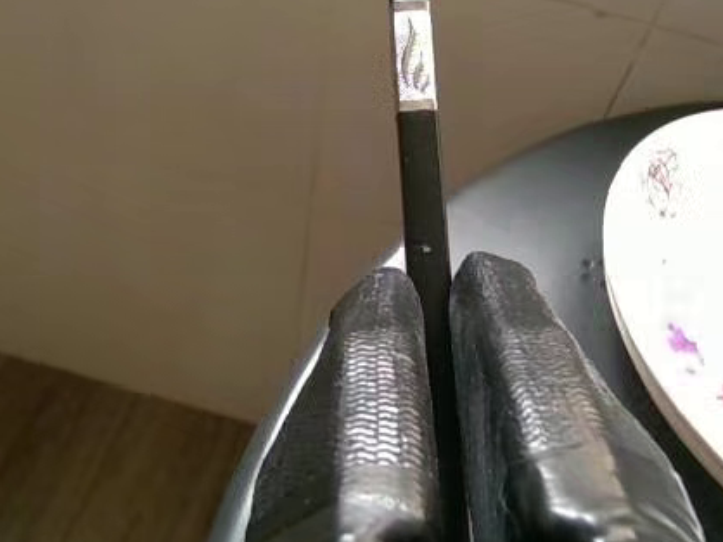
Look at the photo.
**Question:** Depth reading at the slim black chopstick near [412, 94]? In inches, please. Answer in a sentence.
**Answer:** Its depth is about 4.3 inches.

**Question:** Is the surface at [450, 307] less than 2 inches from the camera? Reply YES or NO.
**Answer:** NO.

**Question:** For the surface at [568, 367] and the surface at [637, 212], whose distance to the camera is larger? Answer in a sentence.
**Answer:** It's the surface at [637, 212].

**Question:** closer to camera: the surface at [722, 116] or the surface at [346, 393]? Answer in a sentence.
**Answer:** That's the surface at [346, 393].

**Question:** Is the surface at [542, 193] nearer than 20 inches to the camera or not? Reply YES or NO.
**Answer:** YES.

